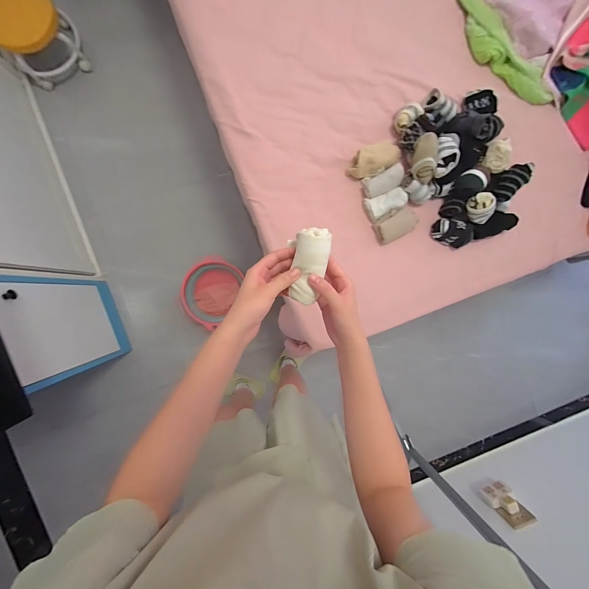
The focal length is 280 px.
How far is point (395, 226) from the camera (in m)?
0.715
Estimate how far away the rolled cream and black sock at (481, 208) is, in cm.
69.1
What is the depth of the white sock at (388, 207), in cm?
72.1
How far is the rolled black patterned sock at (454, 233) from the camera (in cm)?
72.7
